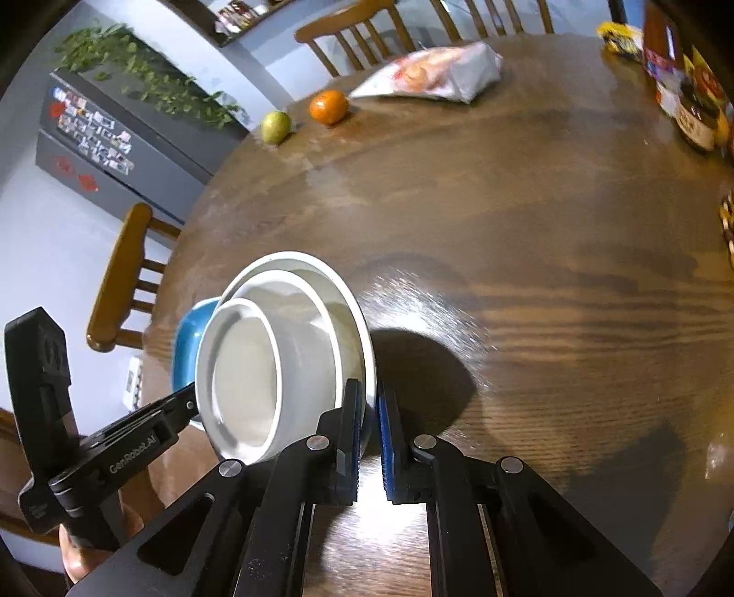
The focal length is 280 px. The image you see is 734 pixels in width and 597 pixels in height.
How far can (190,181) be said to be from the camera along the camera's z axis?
3.388 ft

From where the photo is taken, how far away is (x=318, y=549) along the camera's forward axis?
17.1 centimetres

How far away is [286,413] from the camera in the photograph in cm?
11.1

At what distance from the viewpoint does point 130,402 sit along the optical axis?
3.995 ft

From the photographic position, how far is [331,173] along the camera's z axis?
32.2 centimetres

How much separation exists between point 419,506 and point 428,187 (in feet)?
0.857

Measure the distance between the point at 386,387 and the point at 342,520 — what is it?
0.143 metres

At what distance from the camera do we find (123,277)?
51.0 centimetres

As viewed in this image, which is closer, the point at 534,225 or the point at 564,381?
the point at 564,381

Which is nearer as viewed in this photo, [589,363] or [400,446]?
[400,446]

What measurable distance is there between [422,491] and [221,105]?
1649 millimetres

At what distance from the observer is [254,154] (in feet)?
1.616

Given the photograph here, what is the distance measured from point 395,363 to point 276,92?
1550 millimetres

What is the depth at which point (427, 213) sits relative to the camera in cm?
23.2

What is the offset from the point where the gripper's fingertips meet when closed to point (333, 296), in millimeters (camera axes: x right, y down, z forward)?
(-17, -46, 11)

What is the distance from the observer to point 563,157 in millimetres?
182

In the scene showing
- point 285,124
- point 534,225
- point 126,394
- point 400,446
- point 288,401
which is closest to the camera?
point 400,446

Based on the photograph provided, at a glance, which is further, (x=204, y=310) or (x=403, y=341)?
(x=204, y=310)

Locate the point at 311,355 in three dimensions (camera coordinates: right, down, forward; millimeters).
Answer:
(-23, 18, 122)

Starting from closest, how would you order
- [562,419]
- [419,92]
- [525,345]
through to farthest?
1. [562,419]
2. [525,345]
3. [419,92]

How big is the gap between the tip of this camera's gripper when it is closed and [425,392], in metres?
0.068

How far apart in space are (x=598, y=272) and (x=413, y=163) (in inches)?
8.07

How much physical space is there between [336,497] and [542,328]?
160mm

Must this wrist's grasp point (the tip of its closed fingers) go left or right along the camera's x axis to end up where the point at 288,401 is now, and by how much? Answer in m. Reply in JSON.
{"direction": "left", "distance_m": 0.033}

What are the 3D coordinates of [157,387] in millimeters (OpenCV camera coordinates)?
(-355, 125, 378)

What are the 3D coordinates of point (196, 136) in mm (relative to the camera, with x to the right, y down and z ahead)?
(-806, -851, 978)

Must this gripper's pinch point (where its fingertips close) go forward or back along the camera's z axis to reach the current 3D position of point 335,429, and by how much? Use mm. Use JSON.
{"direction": "back", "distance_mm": 40}
